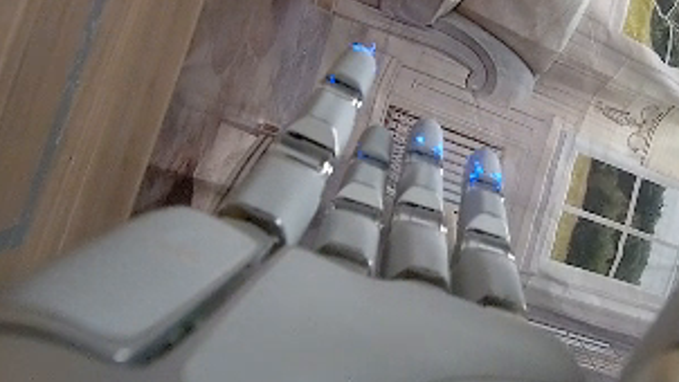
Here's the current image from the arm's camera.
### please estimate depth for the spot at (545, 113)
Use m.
0.710 m from the camera.

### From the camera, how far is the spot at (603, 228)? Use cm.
Approximately 72.9 cm.

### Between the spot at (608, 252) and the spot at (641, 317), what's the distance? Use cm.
Best guess: 13.2 cm.

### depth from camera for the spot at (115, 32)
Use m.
0.482 m from the camera.

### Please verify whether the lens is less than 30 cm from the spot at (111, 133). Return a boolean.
false

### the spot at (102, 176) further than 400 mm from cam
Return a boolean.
true

